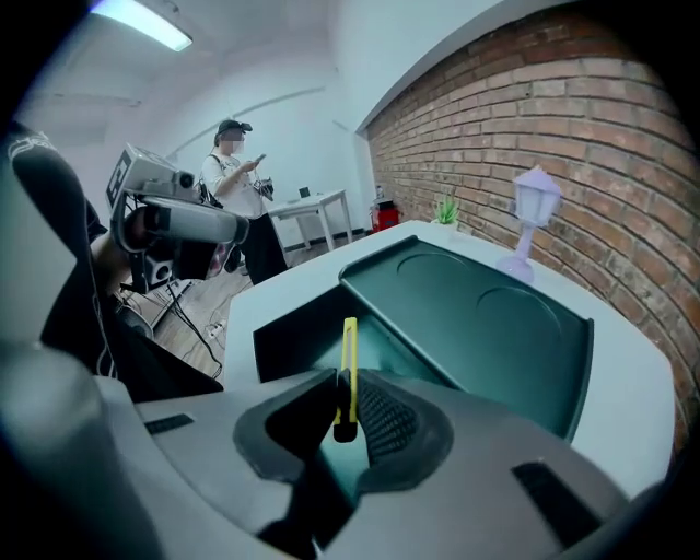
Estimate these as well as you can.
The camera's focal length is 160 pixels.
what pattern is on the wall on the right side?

exposed brick in rows

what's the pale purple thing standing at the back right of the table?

a lamp shaped like a street lantern

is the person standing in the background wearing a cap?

yes, a dark cap

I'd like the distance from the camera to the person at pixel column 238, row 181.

0.920 m

